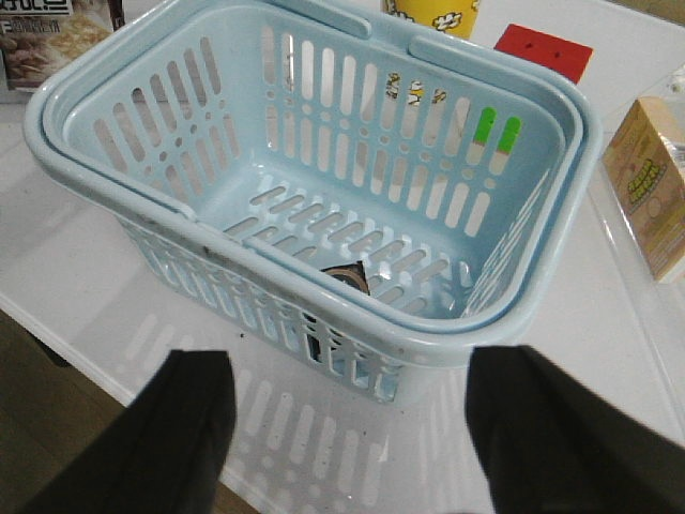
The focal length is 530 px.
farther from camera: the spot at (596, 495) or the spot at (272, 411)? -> spot at (272, 411)
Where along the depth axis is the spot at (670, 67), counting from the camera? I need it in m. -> 0.671
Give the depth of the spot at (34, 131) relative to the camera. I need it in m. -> 0.303
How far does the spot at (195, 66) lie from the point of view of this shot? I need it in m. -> 0.419
